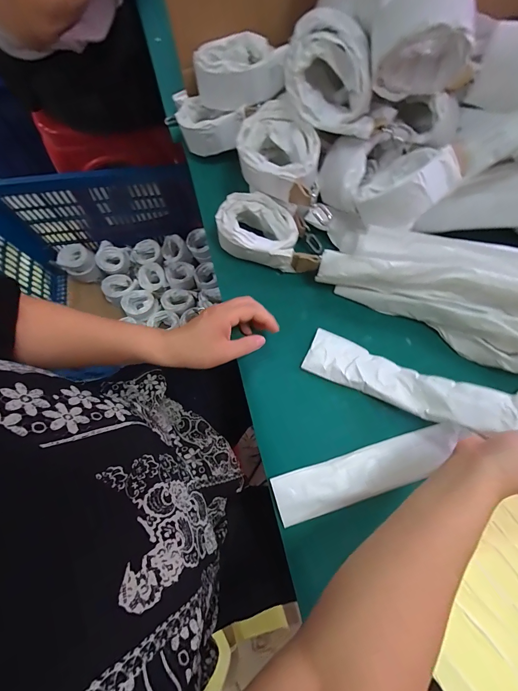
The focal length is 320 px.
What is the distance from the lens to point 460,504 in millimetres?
271

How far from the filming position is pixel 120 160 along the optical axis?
0.887m

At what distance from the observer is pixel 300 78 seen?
35.9cm

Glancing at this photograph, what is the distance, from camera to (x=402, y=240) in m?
0.368

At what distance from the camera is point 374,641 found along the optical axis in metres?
0.227

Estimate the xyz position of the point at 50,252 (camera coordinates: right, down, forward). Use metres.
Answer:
(-0.731, -0.325, 1.128)

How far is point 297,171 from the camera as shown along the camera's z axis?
0.375m

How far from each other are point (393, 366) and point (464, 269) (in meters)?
0.134

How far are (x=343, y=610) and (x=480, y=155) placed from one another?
1.536 ft

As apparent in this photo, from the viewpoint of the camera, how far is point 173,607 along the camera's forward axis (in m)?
0.209

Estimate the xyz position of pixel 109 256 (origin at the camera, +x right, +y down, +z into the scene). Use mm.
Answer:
(-510, -304, 1100)

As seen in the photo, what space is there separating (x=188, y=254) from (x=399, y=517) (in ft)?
3.369

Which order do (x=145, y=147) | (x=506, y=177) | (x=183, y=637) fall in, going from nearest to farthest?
(x=183, y=637), (x=506, y=177), (x=145, y=147)

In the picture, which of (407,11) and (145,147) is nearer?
(407,11)

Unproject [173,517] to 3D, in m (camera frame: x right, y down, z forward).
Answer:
(-0.065, 0.131, 0.246)

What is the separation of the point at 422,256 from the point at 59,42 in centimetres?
70.3

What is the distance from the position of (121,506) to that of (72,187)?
924 millimetres

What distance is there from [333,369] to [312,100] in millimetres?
316

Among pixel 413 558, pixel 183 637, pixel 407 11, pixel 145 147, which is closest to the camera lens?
pixel 183 637

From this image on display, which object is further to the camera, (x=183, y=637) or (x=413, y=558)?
(x=413, y=558)

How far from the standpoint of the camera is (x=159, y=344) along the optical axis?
1.159 feet

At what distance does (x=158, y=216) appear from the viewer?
1.094 metres
